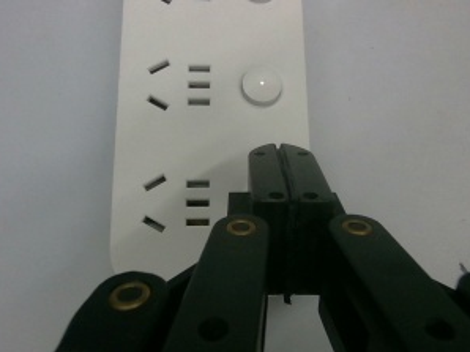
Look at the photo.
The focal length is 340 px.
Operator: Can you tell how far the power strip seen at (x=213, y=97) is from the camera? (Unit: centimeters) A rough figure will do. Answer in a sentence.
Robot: Looking through the camera, the power strip seen at (x=213, y=97) is about 13 cm away.
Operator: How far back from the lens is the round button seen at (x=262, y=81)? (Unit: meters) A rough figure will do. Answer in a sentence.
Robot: The round button seen at (x=262, y=81) is at a depth of 0.13 m.
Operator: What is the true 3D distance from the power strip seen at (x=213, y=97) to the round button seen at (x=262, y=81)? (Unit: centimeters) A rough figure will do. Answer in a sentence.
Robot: The vector from the power strip seen at (x=213, y=97) to the round button seen at (x=262, y=81) has a length of 2 cm.
